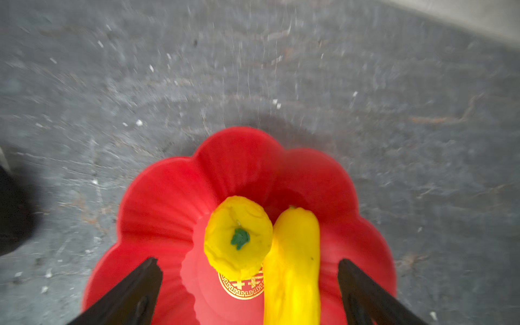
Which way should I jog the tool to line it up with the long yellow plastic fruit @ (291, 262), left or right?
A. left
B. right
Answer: B.
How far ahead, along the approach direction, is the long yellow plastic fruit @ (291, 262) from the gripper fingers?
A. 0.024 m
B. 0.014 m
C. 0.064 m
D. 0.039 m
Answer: D.
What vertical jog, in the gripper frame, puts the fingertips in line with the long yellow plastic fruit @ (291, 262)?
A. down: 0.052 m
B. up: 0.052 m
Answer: A.
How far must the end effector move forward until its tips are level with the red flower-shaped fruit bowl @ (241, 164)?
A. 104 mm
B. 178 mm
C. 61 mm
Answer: A.
